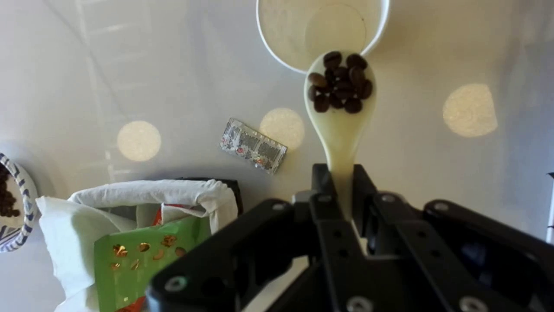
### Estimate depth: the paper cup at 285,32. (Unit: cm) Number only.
26.7

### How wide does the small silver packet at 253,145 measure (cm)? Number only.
3.5

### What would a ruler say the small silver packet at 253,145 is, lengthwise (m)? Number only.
0.075

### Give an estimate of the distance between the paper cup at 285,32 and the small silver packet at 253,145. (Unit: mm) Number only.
132

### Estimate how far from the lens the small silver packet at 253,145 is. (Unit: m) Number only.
0.355

